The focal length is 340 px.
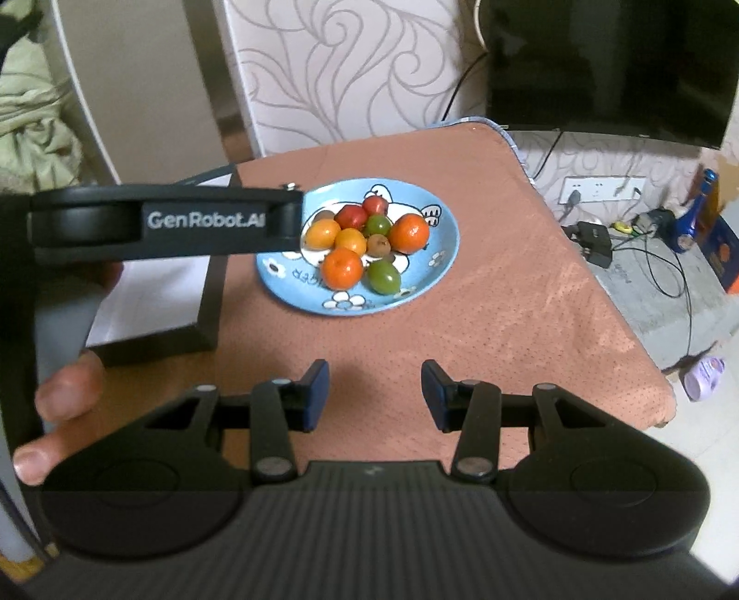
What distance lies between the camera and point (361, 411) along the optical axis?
0.806 ft

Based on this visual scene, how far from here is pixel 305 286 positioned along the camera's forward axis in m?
0.330

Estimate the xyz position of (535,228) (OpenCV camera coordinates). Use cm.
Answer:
(18.9, -6.6, 36.9)

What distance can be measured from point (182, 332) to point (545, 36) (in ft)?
2.331

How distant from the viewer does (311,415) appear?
3.69 inches

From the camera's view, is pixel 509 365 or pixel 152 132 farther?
pixel 152 132

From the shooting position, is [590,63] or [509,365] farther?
[590,63]

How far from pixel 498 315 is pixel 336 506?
0.899 ft

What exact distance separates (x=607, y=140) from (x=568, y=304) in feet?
2.332

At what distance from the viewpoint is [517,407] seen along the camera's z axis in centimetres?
8.6

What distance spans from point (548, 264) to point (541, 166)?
0.552 m

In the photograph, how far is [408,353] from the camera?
277 mm

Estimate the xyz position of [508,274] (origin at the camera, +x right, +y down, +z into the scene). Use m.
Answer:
(0.133, -0.010, 0.325)

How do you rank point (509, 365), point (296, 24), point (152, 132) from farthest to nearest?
point (152, 132)
point (296, 24)
point (509, 365)

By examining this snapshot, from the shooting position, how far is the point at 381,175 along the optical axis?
0.472 meters

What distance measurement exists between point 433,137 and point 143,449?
59.8 centimetres

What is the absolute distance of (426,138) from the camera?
552 mm

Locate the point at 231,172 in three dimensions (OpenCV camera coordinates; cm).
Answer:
(-20.5, -16.0, 44.3)

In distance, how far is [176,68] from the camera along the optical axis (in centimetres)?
44.4

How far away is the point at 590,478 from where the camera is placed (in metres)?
0.046

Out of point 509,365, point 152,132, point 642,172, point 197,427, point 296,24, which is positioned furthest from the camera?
point 642,172

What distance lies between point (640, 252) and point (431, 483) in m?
1.112
